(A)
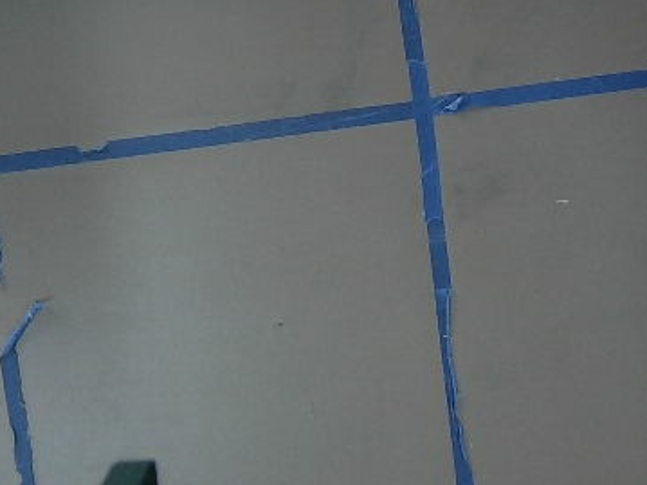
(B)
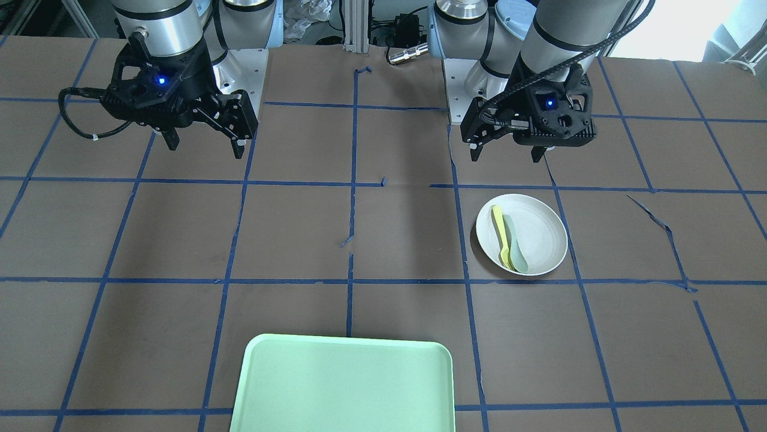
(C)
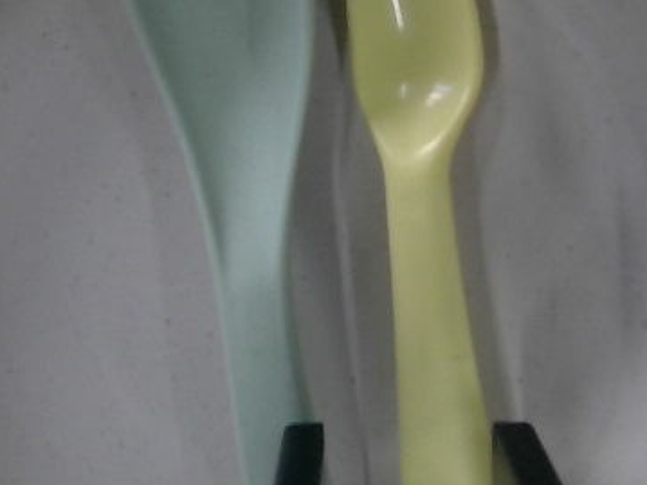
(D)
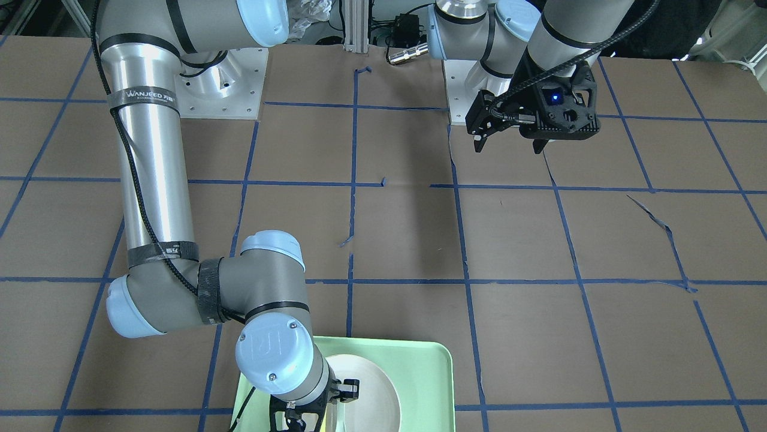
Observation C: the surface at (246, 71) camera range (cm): 15.9
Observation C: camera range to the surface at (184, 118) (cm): 16.5
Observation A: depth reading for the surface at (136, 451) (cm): 48.4
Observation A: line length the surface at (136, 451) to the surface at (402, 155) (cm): 22.3
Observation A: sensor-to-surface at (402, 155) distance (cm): 46.0
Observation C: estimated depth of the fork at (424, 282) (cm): 15.8
